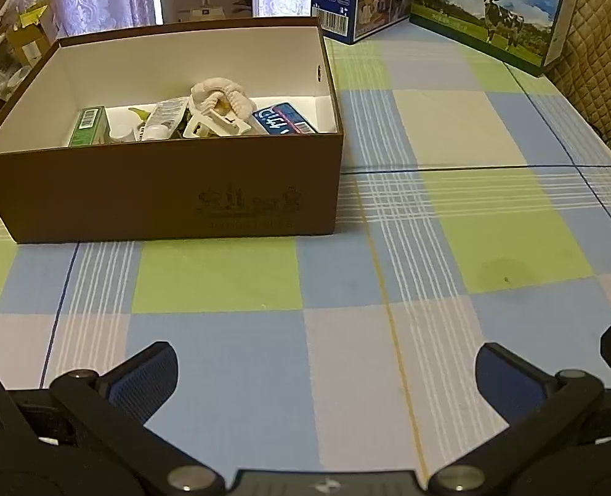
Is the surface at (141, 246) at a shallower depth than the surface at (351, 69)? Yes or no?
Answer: yes
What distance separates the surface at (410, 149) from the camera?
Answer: Looks like 491mm.
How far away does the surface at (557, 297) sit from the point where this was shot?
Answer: I'd estimate 360mm.
